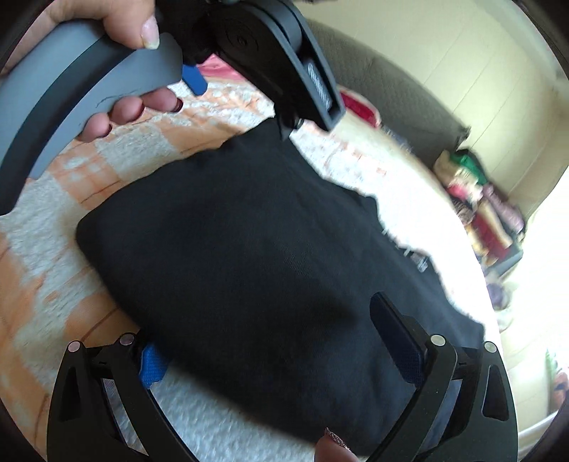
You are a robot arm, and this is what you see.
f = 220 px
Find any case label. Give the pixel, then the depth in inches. not in the image
